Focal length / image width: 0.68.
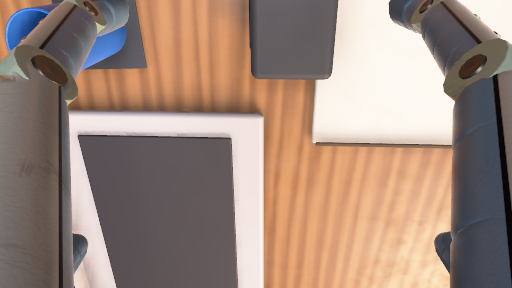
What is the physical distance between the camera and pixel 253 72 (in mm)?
347

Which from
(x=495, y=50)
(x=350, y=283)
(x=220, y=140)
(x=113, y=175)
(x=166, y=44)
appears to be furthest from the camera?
(x=350, y=283)

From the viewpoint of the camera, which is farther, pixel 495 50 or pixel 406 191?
pixel 406 191

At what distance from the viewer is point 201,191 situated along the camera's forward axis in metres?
0.48

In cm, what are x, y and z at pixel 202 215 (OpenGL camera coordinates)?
(-7.5, -10.1, -49.8)

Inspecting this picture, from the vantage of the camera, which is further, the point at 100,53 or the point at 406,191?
the point at 406,191

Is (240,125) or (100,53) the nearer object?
(100,53)

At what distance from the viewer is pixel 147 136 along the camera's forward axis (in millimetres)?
449

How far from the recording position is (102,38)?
0.35m

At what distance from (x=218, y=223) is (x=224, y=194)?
0.05 m

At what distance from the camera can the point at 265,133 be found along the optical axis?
1.493 feet

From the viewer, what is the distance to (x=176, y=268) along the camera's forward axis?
54.7cm

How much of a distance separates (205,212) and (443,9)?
1.435 ft

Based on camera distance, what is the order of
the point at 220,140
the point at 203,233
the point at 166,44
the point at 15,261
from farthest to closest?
the point at 203,233
the point at 220,140
the point at 166,44
the point at 15,261

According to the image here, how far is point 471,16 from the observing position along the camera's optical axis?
8.5cm

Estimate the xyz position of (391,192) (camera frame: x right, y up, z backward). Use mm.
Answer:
(184, -66, -482)

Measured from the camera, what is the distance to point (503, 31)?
0.38 metres

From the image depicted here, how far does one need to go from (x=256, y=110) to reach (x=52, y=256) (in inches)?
15.78

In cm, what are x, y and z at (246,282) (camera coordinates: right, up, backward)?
(-1.5, -21.8, -55.6)

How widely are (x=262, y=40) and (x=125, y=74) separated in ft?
0.64

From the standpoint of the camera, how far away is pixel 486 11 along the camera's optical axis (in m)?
0.37

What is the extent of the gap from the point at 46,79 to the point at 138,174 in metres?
0.43

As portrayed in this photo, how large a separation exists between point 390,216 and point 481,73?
1.550 feet
